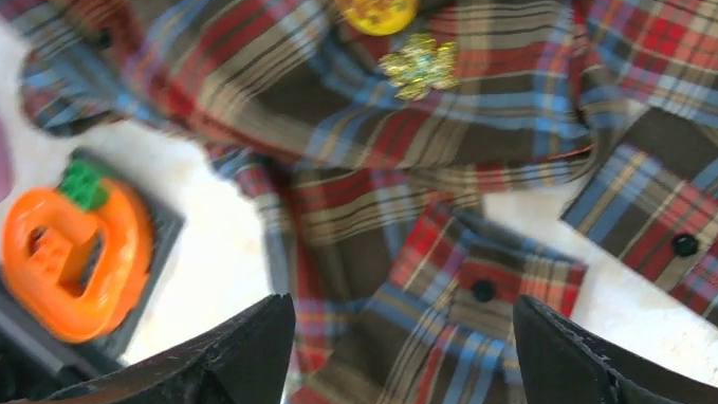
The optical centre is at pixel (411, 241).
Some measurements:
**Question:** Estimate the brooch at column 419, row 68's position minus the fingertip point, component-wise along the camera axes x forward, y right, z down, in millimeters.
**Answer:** (122, 8, -123)

